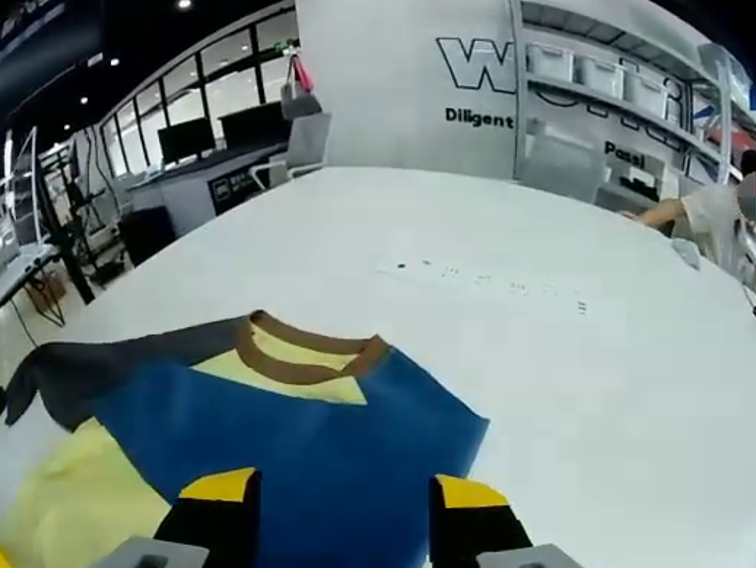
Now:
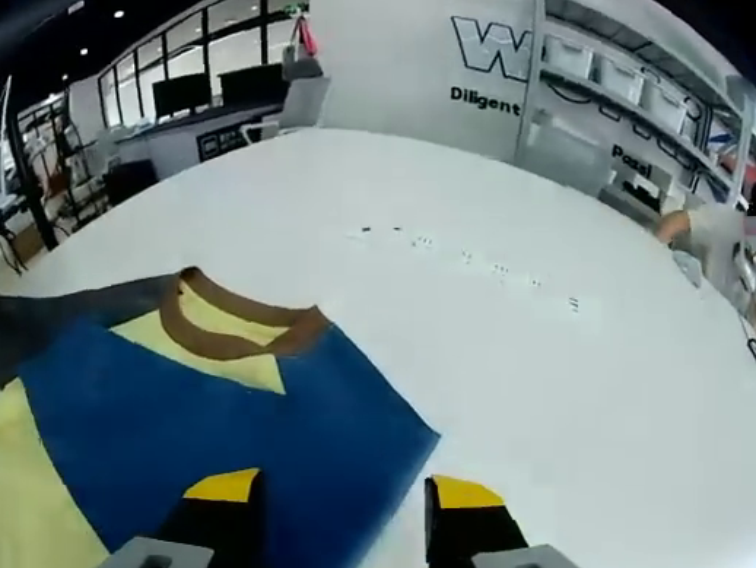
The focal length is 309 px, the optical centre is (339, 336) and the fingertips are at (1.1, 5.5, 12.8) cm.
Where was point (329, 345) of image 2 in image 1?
[392, 365]
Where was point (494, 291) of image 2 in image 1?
[516, 306]
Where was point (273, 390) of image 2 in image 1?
[357, 403]
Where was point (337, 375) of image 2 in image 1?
[404, 388]
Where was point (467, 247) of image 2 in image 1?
[488, 269]
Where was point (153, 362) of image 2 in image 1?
[240, 392]
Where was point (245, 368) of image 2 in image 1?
[328, 389]
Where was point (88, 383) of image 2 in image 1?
[176, 415]
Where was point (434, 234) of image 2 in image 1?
[458, 262]
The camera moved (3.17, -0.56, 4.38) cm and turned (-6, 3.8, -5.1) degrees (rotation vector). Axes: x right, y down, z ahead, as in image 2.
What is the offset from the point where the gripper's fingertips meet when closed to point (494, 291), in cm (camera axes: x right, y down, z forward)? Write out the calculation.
Match in image 1: (516, 306)
Lens distortion: too large to triangulate
Estimated depth ≈ 24.5 cm
Right of the camera ≈ 13.6 cm
Down from the camera ≈ -4.0 cm
From the fingertips = (right, down, depth) − fingertips = (13.6, -4.0, 24.5) − (1.1, 5.5, 12.8) = (12.5, -9.5, 11.7) cm
Between the fingers? no
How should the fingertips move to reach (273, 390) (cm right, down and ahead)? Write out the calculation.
Match in image 1: (357, 403)
Lens distortion: small
Corrected for the turn = (357, 403) rotated by (6, -3.8, 5.1) degrees = (332, 370)
Shift in x = 332 − 273 = 59 px
Pixels from centre = 332 − 339 = -7 px
Depth = (focal length × move right − pixels from centre × move ahead) / shift = (309 × 3.17 − (-7) × 4.38) / 59 = (979.53 − (-30.66)) / 59 = 1010.19 / 59 = 17.1 cm
Right of the camera = (x − centre x) × depth / focal length = (273 − 339) × 17.1 / 309 = -3.7 cm
Down from the camera = (y − centre y) × depth / focal length = (390 − 336) × 17.1 / 309 = 3.0 cm
From the fingertips = (right, down, depth) − fingertips = (-3.7, 3.0, 17.1) − (1.1, 5.5, 12.8) = (-4.8, -2.5, 4.3) cm
Between the fingers? no
